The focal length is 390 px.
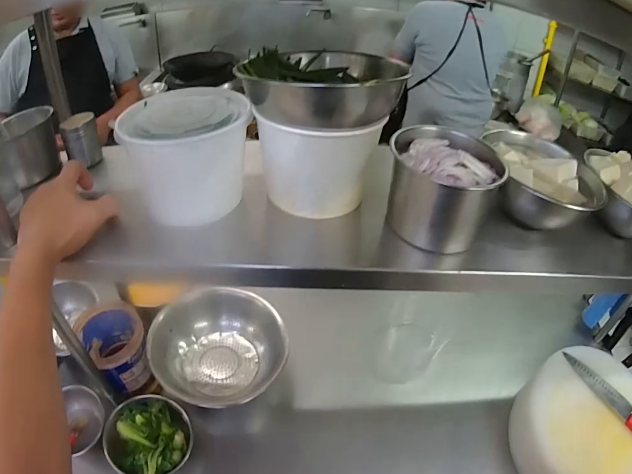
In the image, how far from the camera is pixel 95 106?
122.1 cm

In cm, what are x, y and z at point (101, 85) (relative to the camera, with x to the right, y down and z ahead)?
(-73.6, -54.5, 115.0)

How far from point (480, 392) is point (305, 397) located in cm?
38.6

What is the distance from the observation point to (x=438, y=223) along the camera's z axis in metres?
0.39

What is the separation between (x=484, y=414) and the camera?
0.71m

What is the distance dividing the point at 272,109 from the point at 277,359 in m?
0.51

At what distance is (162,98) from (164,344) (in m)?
0.46

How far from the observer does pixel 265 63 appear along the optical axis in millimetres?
395

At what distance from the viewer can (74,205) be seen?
1.132ft

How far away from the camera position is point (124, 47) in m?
1.13

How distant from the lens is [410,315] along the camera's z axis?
840mm

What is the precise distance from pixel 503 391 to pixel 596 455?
0.938ft

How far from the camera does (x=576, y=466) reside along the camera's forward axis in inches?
19.18

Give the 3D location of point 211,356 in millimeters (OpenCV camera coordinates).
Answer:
(-206, 232, 729)

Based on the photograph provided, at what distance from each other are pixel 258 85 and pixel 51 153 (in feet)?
1.19

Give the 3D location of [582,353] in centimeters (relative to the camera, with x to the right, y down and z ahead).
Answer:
(59.7, 24.3, 70.1)

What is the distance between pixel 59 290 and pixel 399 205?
0.81 m

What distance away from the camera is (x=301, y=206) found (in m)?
0.41
